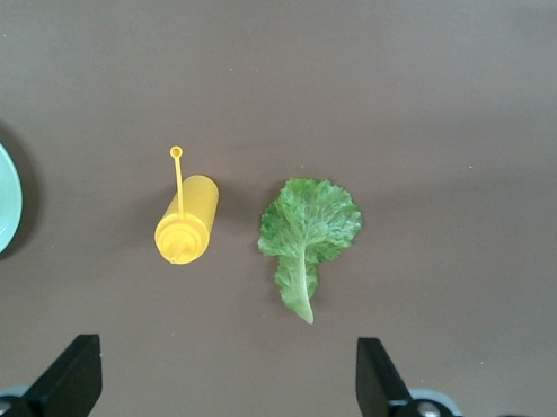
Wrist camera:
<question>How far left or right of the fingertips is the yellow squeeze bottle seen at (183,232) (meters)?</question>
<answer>left by 0.054</answer>
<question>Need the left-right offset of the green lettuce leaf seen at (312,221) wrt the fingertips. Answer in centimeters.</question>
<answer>right by 7.3</answer>
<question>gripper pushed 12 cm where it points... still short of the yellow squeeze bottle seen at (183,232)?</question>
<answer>yes</answer>
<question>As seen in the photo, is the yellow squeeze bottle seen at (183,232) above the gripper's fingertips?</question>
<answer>yes</answer>
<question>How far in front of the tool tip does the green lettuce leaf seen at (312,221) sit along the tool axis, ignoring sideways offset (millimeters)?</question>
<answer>348</answer>
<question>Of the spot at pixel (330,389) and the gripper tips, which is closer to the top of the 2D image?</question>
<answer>the gripper tips</answer>
